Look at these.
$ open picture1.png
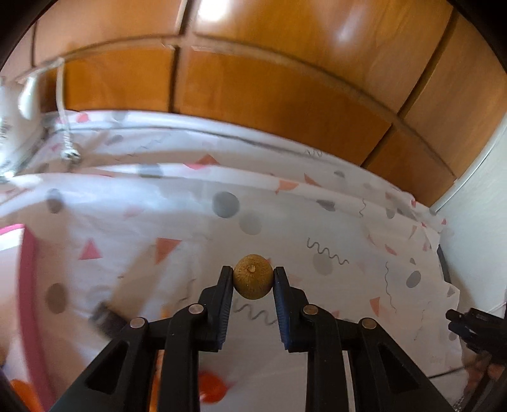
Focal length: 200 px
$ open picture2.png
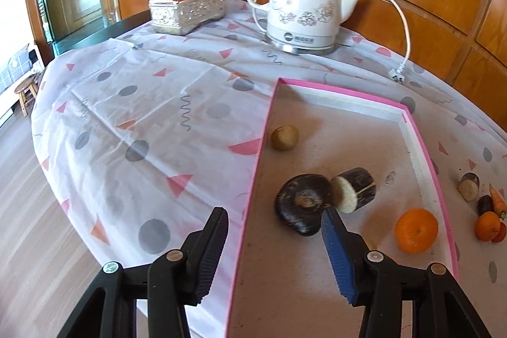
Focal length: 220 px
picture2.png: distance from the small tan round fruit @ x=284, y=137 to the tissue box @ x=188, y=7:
41.3 cm.
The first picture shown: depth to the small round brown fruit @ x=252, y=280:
10.4 cm.
